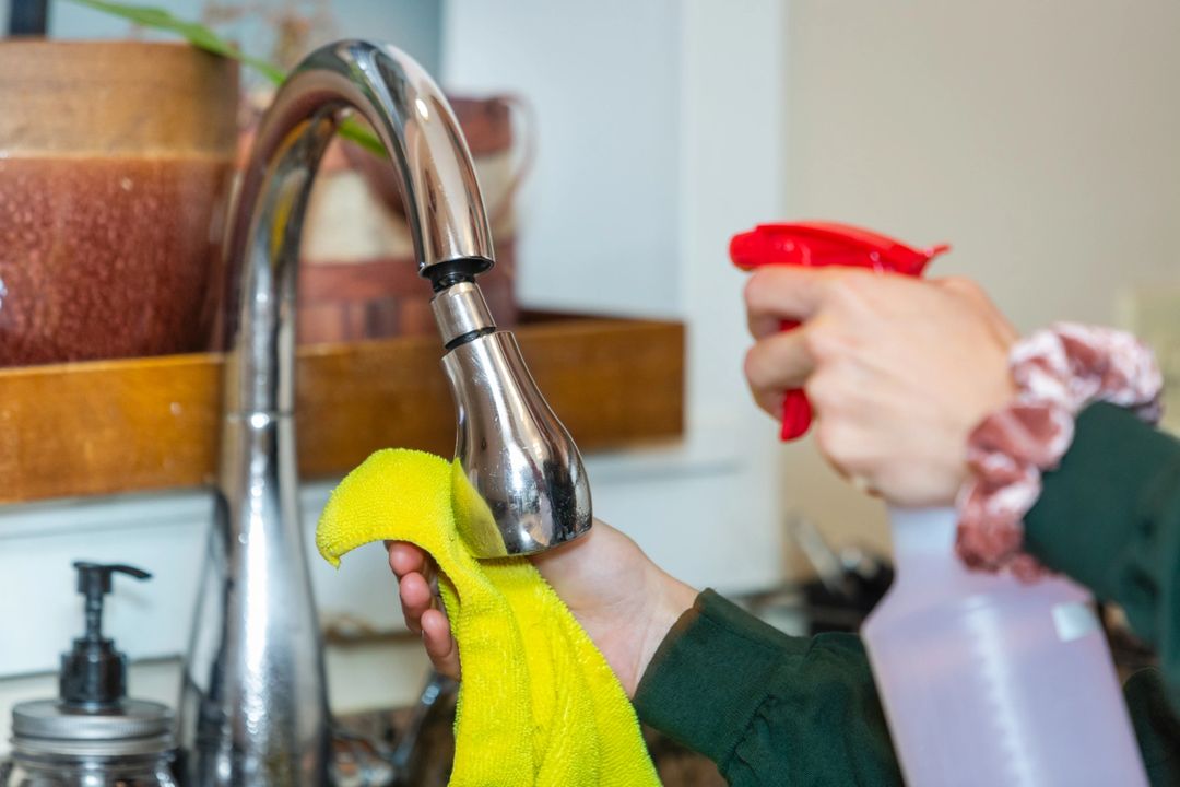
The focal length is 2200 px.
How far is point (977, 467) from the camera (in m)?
0.812
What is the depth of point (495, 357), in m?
0.881
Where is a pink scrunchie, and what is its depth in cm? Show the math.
Pixel: (1043, 432)
Edges: (960, 558), (1111, 330)
Apparent span = √((1111 - 960)² + (558 - 330)²) = 273 px
True span ≈ 10.1 cm
Distance from the camera = focal length × true span / apparent span = 2200 × 10.1 / 273 = 81.4 cm
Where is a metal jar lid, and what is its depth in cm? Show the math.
Pixel: (92, 729)
Edges: (12, 729), (172, 729)
Apparent span = 172 - 12 = 160 px
True span ≈ 7.0 cm
Distance from the camera = focal length × true span / apparent span = 2200 × 7.0 / 160 = 96.2 cm
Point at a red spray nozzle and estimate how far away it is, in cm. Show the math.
Pixel: (816, 255)
Edges: (783, 439), (847, 224)
Apparent span = √((847 - 783)² + (439 - 224)²) = 224 px
True span ≈ 9.0 cm
Distance from the camera = focal length × true span / apparent span = 2200 × 9.0 / 224 = 88.4 cm
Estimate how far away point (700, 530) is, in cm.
135.4
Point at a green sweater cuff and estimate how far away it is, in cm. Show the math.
Pixel: (711, 674)
Edges: (669, 736), (753, 618)
Apparent span = √((753 - 669)² + (736 - 618)²) = 145 px
True span ≈ 6.7 cm
Distance from the camera = focal length × true span / apparent span = 2200 × 6.7 / 145 = 101.7 cm
